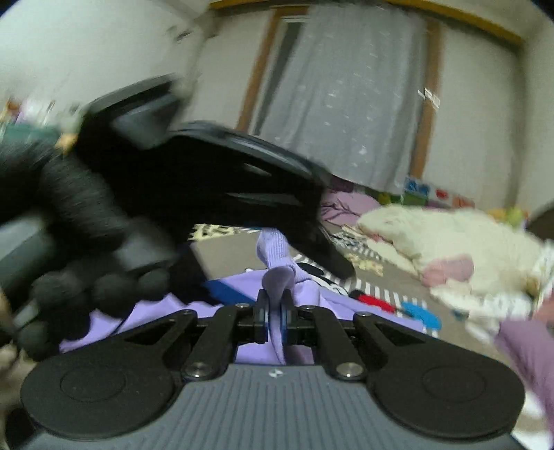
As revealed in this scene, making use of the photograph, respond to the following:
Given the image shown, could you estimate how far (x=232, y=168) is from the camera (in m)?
0.109

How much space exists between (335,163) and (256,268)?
1.387m

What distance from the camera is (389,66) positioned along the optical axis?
1411mm

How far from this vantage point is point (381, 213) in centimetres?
108.5

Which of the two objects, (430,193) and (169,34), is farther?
(169,34)

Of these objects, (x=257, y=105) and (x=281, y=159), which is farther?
(x=257, y=105)

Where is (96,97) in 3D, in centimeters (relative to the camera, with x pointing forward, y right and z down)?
(144.3, -136.7, -105.9)

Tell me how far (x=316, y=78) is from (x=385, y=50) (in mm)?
598

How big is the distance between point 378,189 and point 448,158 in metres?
0.573

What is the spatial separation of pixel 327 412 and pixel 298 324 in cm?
4.9

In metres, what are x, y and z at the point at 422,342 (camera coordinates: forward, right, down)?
(0.063, 0.045, 0.033)

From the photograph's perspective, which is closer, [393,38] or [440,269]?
[440,269]

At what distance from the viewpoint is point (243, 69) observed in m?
1.995

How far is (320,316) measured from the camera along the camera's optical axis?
9.1 centimetres

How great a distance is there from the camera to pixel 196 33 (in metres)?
1.969

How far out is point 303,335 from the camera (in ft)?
0.290

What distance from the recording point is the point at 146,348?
6.0 cm
